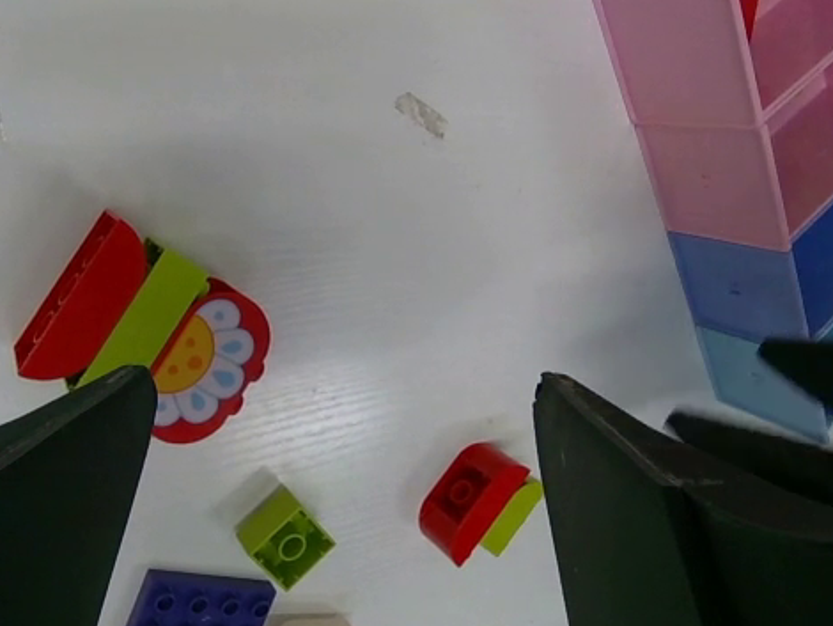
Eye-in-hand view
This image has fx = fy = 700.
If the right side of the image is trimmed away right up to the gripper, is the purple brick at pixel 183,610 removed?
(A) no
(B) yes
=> A
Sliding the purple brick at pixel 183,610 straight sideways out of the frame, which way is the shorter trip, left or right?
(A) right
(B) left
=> B
